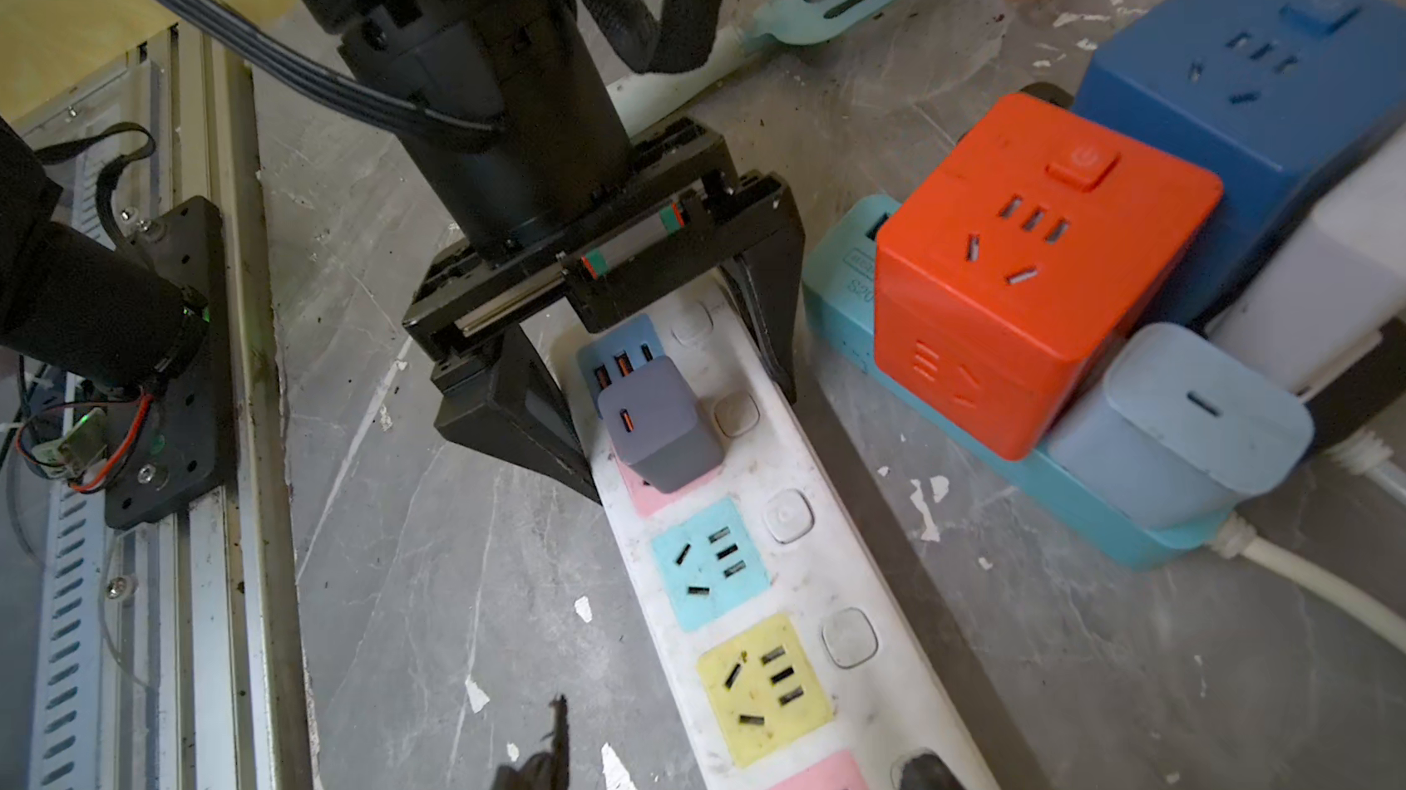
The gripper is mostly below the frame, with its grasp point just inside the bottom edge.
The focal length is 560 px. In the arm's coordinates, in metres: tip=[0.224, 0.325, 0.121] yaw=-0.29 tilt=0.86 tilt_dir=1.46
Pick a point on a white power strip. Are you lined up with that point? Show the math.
White power strip: at (874, 697)
Spot straight below the gripper: (778, 749)
Offset right in the picture ~ 0.029 m
Offset up in the picture ~ 0.014 m
Picture right, in the arm's axes = (cos(yaw), sin(yaw)) = (cos(-0.29), sin(-0.29)) = (0.958, -0.286)
Picture up, in the arm's axes = (-sin(yaw), cos(yaw)) = (0.286, 0.958)
Move = offset right * picture right + offset up * picture up = 0.029 * (0.958, -0.286) + 0.014 * (0.286, 0.958) = (0.032, 0.005) m
Goal = tip + move = (0.224, 0.325) + (0.032, 0.005) = (0.256, 0.330) m
Length of the move = sqrt(0.032**2 + 0.005**2) = 0.032 m
Lined up (within 0.02 m)? 0.032 >= 0.02, so no
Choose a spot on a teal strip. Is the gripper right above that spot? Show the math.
Teal strip: at (849, 294)
Spot straight below the gripper: (778, 749)
Offset right in the picture ~ 0.032 m
Offset up in the picture ~ 0.147 m
Picture right, in the arm's axes = (cos(yaw), sin(yaw)) = (cos(-0.29), sin(-0.29)) = (0.958, -0.286)
Picture up, in the arm's axes = (-sin(yaw), cos(yaw)) = (0.286, 0.958)
Move = offset right * picture right + offset up * picture up = 0.032 * (0.958, -0.286) + 0.147 * (0.286, 0.958) = (0.073, 0.132) m
Goal = tip + move = (0.224, 0.325) + (0.073, 0.132) = (0.297, 0.457) m
Length of the move = sqrt(0.073**2 + 0.132**2) = 0.151 m
Lined up (within 0.02 m)? 0.151 >= 0.02, so no
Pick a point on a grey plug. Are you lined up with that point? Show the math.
Grey plug: at (662, 427)
Spot straight below the gripper: (778, 749)
Offset right in the picture ~ -0.029 m
Offset up in the picture ~ 0.087 m
Picture right, in the arm's axes = (cos(yaw), sin(yaw)) = (cos(-0.29), sin(-0.29)) = (0.958, -0.286)
Picture up, in the arm's axes = (-sin(yaw), cos(yaw)) = (0.286, 0.958)
Move = offset right * picture right + offset up * picture up = -0.029 * (0.958, -0.286) + 0.087 * (0.286, 0.958) = (-0.003, 0.092) m
Goal = tip + move = (0.224, 0.325) + (-0.003, 0.092) = (0.221, 0.417) m
Length of the move = sqrt((-0.003)**2 + 0.092**2) = 0.092 m
Lined up (within 0.02 m)? 0.092 >= 0.02, so no
